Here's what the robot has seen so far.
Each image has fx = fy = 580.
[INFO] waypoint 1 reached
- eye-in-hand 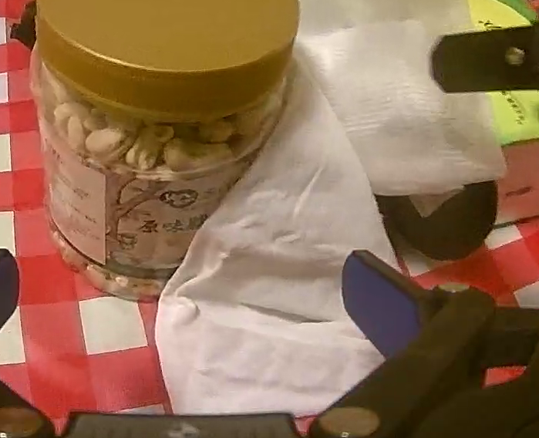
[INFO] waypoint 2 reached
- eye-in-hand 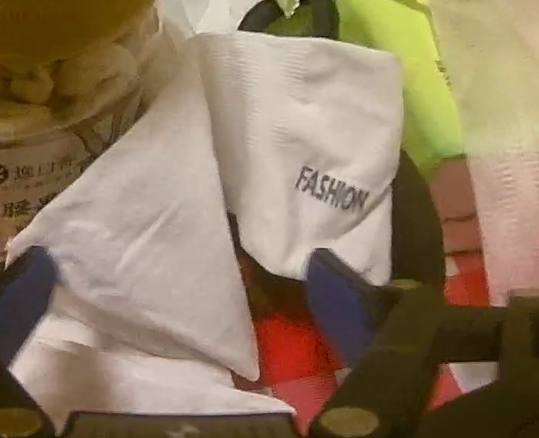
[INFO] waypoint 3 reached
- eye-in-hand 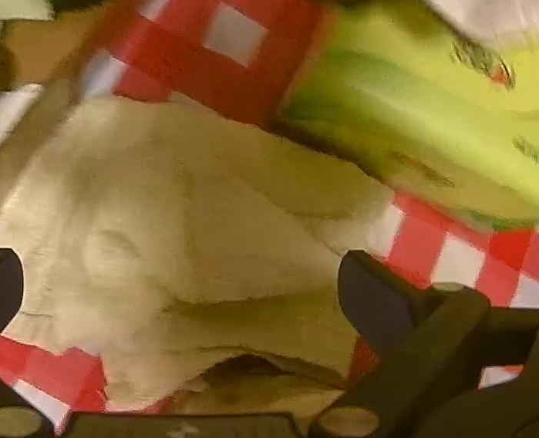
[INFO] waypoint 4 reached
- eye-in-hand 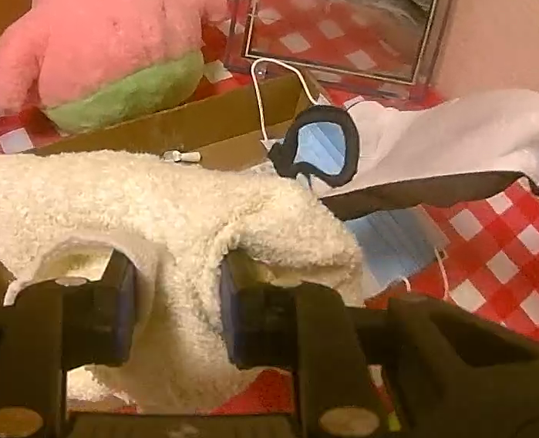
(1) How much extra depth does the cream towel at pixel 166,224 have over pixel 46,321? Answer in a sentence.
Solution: Seen from the camera, the cream towel at pixel 166,224 lies further off than pixel 46,321 by about 6.4 cm.
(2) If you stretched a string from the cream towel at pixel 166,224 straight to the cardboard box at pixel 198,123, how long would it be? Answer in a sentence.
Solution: In the real scene, the cream towel at pixel 166,224 and the cardboard box at pixel 198,123 are separated by 35.3 cm, point to point.
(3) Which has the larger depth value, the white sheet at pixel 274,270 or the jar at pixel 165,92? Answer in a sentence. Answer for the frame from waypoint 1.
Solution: Of the white sheet at pixel 274,270 and the jar at pixel 165,92, the more remote from the camera is the white sheet.
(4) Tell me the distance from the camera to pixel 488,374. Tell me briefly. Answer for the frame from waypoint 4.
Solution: From the lens, pixel 488,374 is about 7.5 cm away.
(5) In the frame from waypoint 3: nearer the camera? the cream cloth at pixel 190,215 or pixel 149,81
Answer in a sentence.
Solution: Of the cream cloth at pixel 190,215 and pixel 149,81, the camera is closer to the cream cloth at pixel 190,215.
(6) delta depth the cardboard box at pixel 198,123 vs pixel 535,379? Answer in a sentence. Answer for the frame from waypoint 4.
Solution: The depth of the cardboard box at pixel 198,123 exceeds that of pixel 535,379 by 41.8 cm.
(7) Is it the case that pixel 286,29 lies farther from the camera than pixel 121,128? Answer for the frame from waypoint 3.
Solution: yes
